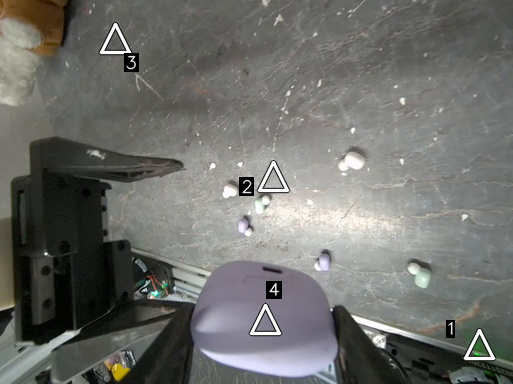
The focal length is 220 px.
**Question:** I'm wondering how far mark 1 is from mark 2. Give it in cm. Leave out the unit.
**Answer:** 30.2

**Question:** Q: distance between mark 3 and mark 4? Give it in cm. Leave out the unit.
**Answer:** 46.1

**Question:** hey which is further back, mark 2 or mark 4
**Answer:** mark 2

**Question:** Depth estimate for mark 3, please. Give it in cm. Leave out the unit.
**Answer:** 36.2

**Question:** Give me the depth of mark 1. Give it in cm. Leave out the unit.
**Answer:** 23.7

